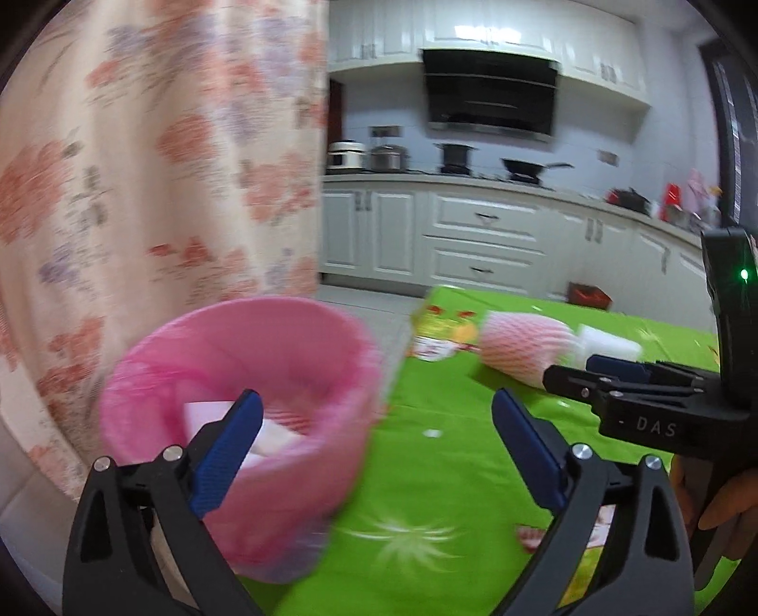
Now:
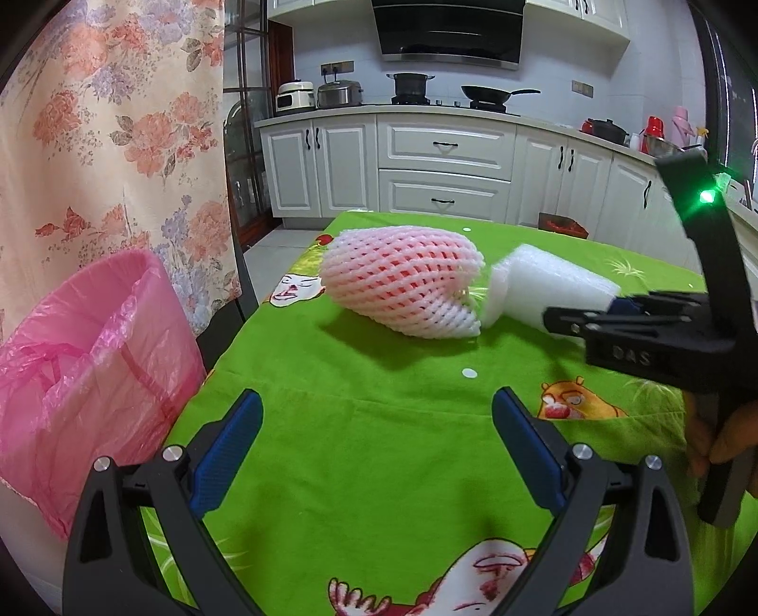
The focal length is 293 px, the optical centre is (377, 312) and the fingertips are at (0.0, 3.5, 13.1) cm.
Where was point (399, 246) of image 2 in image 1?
[531, 328]
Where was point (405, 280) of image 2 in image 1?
[534, 350]
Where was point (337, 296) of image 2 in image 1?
[484, 356]
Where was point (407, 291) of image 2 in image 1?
[535, 357]
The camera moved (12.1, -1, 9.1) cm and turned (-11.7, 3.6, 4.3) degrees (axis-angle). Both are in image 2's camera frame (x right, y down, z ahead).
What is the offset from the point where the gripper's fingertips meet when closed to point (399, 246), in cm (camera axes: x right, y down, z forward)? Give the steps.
In image 1: (531, 328)
Lens distortion: too large to triangulate
Depth ≈ 18.4 cm
Right of the camera = (x − centre x) × depth / focal length = (399 − 377) × 18.4 / 293 = 1.4 cm
Down from the camera = (y − centre y) × depth / focal length = (246 − 312) × 18.4 / 293 = -4.1 cm
From the fingertips = (right, down, depth) − fingertips = (1.4, -4.1, 18.4) − (0.0, 3.5, 13.1) = (1.4, -7.6, 5.3) cm
Between the fingers? no
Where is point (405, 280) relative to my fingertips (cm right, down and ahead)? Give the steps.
In image 1: (534, 350)
Lens distortion: too large to triangulate
Depth ≈ 17.5 cm
Right of the camera = (x − centre x) × depth / focal length = (405 − 377) × 17.5 / 293 = 1.7 cm
Down from the camera = (y − centre y) × depth / focal length = (280 − 312) × 17.5 / 293 = -1.9 cm
From the fingertips = (right, down, depth) − fingertips = (1.7, -1.9, 17.5) − (0.0, 3.5, 13.1) = (1.7, -5.4, 4.4) cm
Between the fingers? no
